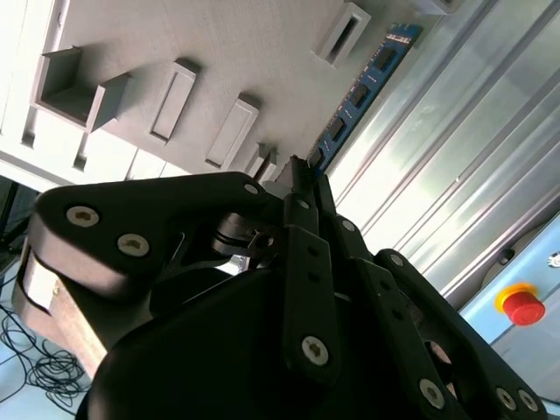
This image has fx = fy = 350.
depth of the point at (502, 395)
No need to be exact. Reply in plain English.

It's 83 mm away.

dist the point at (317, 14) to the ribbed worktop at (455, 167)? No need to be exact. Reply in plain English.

Best guess: 162 mm.

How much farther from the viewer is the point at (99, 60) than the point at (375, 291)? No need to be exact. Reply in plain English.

The point at (99, 60) sits 140 mm further back.

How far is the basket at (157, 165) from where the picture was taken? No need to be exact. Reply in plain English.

I can't tell, because I don't see any basket.

